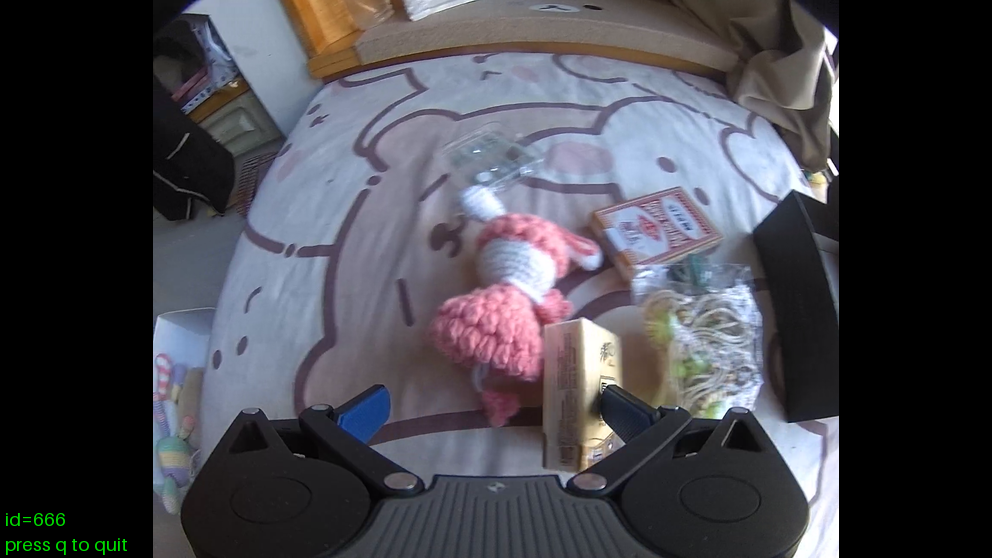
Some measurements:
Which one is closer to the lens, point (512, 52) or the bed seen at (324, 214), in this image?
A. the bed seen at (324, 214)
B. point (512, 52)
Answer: A. the bed seen at (324, 214)
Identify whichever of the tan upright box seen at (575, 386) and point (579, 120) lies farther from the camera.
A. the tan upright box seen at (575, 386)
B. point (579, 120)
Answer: B. point (579, 120)
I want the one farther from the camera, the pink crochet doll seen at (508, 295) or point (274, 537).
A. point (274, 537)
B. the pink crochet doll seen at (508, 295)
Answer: B. the pink crochet doll seen at (508, 295)
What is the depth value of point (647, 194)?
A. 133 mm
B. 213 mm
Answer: B. 213 mm
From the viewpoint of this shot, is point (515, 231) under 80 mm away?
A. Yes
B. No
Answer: B. No
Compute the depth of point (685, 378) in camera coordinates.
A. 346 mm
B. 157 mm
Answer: B. 157 mm
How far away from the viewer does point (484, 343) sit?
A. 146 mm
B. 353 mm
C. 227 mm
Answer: A. 146 mm
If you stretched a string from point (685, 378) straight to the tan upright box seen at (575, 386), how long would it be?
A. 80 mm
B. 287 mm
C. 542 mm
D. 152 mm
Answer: A. 80 mm
